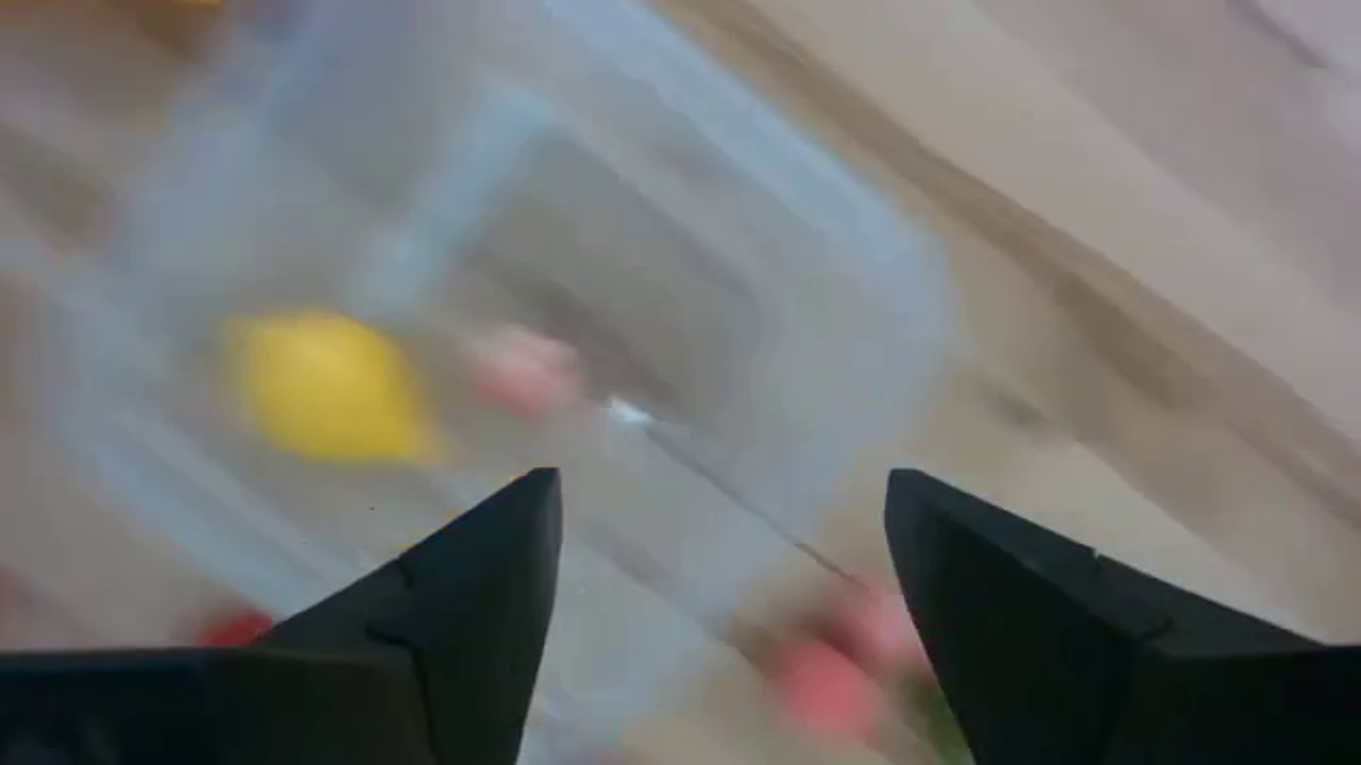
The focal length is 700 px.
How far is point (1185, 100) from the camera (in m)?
0.227
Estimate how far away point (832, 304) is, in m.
0.235
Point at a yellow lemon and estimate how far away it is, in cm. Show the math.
Position in the image: (328, 389)
Opposite edges: (335, 315), (335, 460)
Span in the image = 460 - 315 = 145 px
Real span: about 4.4 cm
Depth = focal length * real span / span in the image = 700 * 4.4 / 145 = 21.2 cm
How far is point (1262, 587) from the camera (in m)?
0.244
